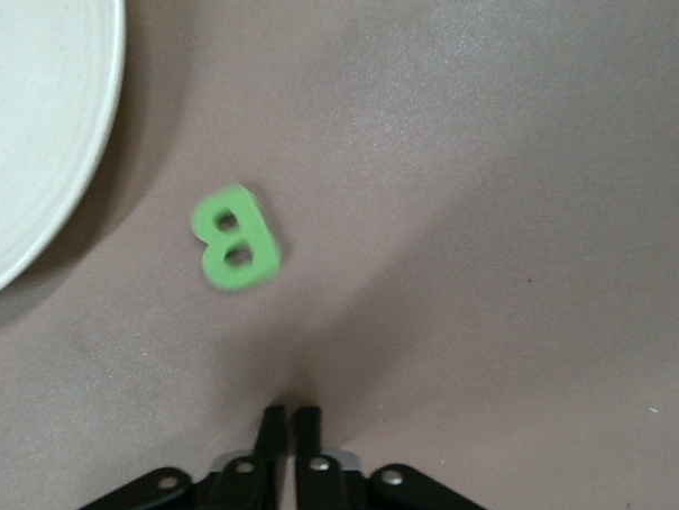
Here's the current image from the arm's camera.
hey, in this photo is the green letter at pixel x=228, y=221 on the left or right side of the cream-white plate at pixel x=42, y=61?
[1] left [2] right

[2] right

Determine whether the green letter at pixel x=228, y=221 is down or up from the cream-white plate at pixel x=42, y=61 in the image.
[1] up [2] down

[2] down

